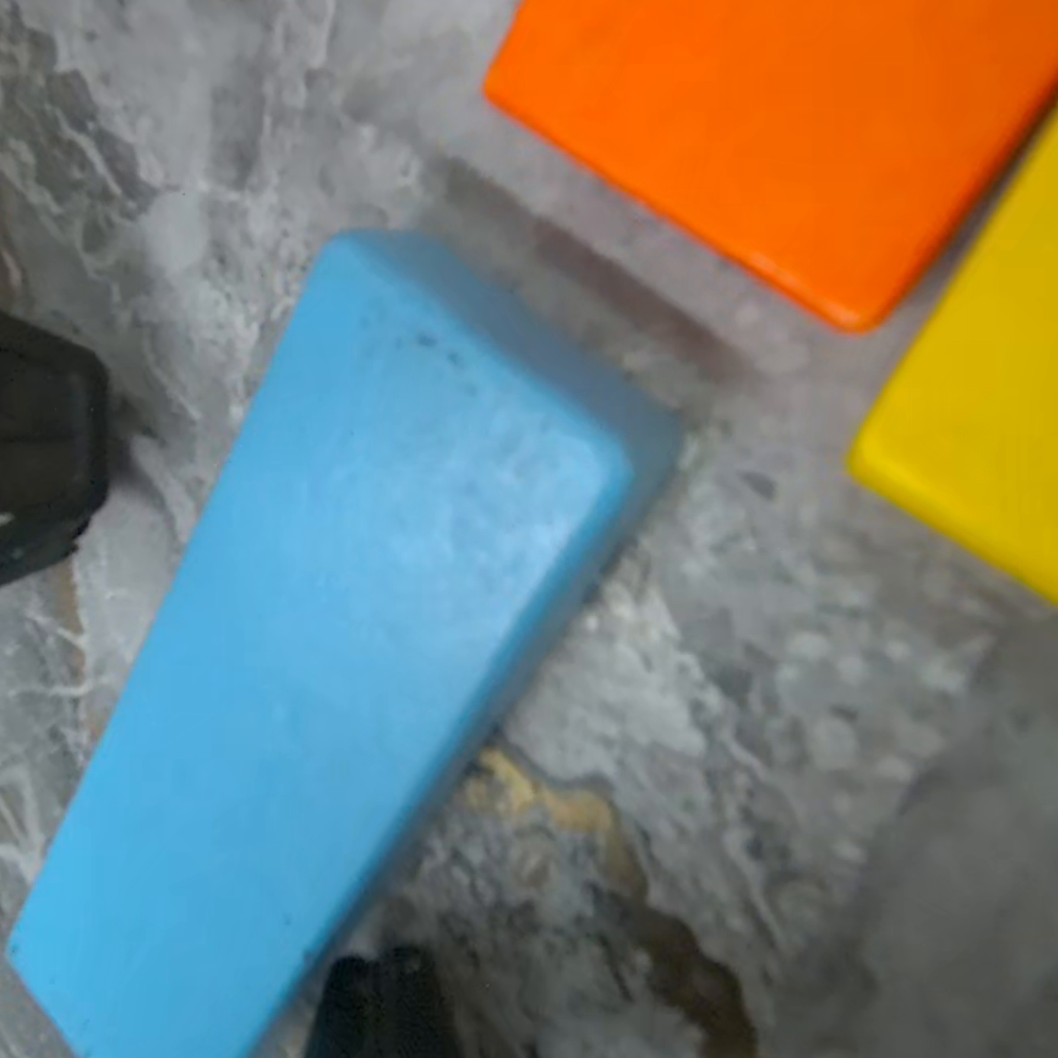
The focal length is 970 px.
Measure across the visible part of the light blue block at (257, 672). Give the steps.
Actual size ≈ 2.7 cm
Edges: (162, 606), (434, 795)
Size in the image = √((434 - 162)² + (795 - 606)²) = 331 px
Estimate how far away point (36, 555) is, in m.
0.096
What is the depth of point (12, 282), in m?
0.110
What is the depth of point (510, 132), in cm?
7.8
